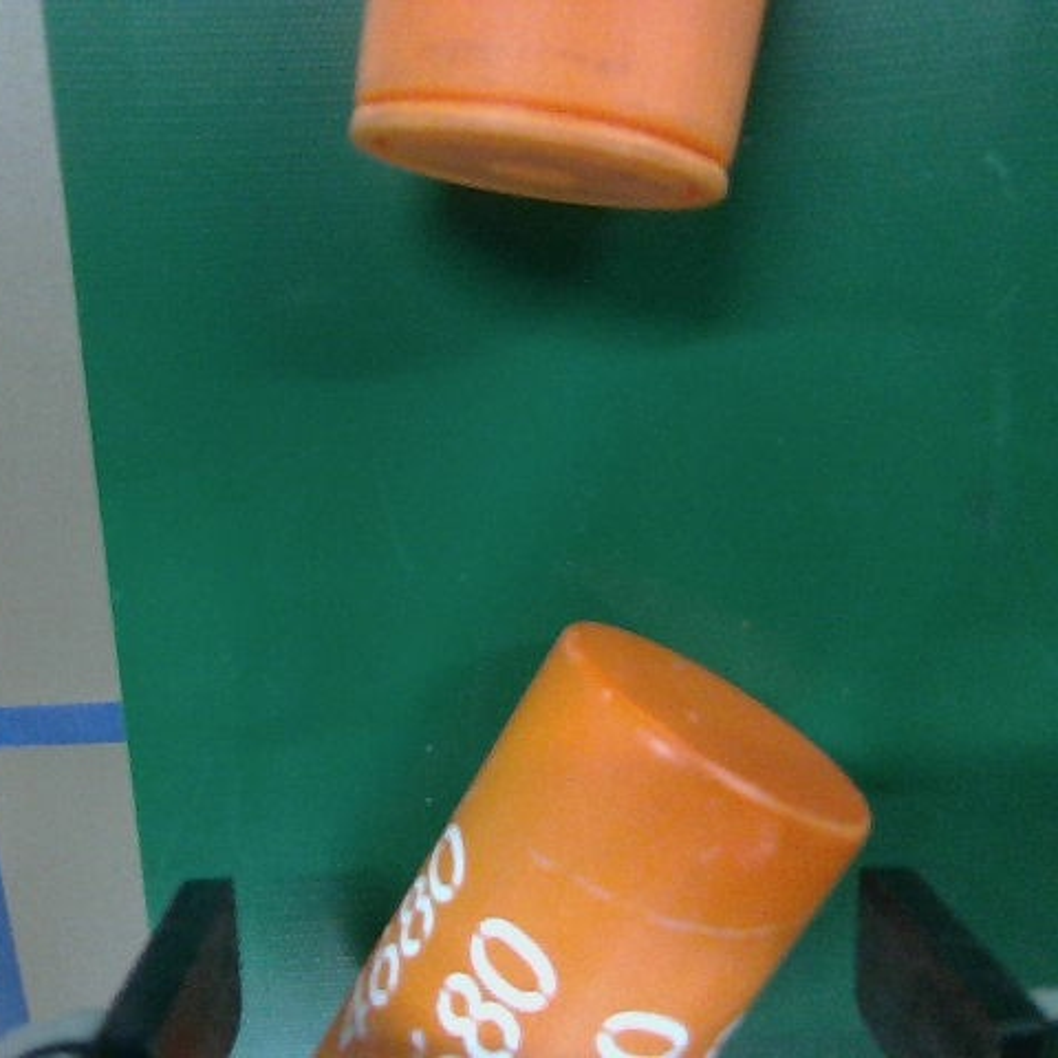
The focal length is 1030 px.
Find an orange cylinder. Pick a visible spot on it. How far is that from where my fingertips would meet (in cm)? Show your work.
Where the fingertips would meet: pixel (540, 898), depth ≈ 16.0 cm
Orange cylinder: pixel (649, 838), depth ≈ 11.4 cm
Forward = object depth - fingertip depth = 11.4 - 16.0 = -4.6 cm
Right of the fingertips ≈ 0.9 cm
Down from the fingertips ≈ -2.3 cm
Straight-line distance = √(forward² + right² + down²) = √((-4.6)² + 0.9² + (-2.3)²) = 5.2 cm
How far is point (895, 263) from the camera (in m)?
0.14
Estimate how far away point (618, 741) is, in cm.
11.6
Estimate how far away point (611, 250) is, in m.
0.14
